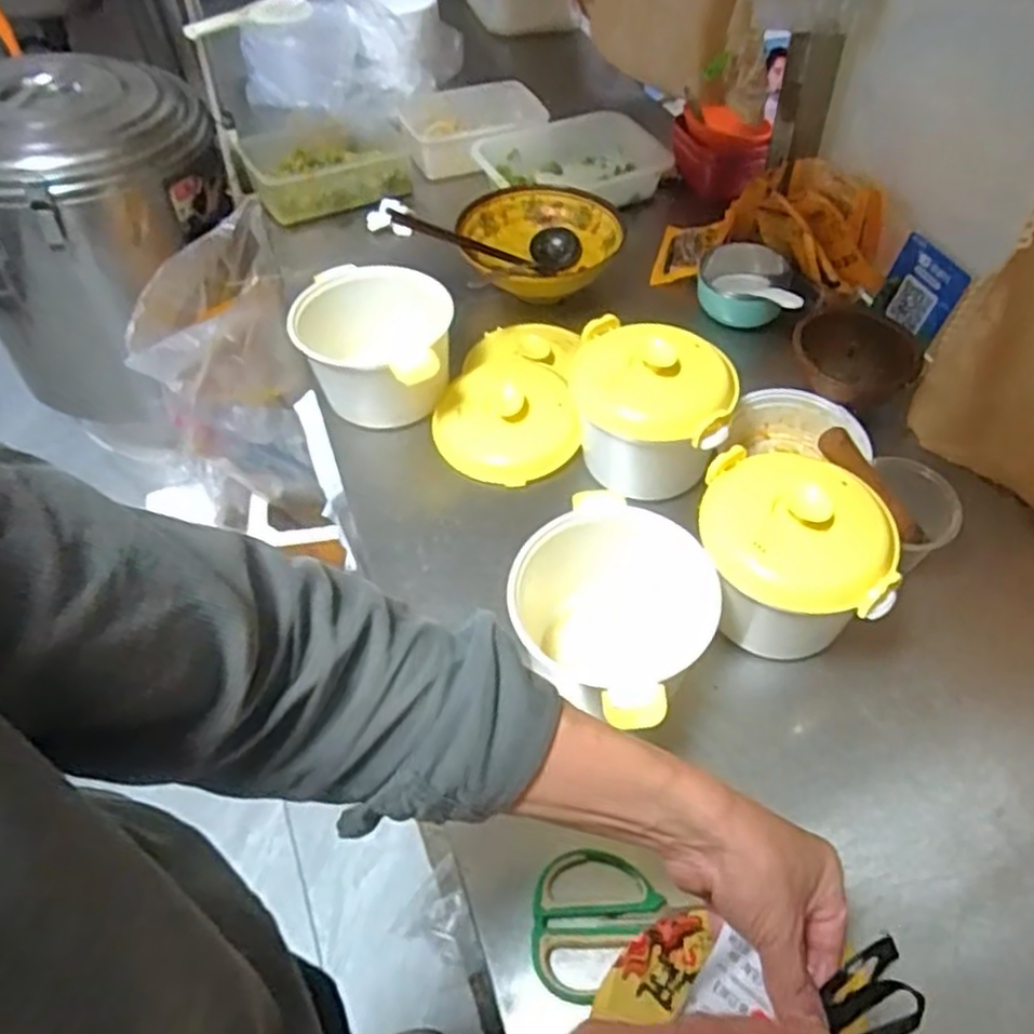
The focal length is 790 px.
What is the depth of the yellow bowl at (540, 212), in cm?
107.4
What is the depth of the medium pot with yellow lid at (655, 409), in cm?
84.5
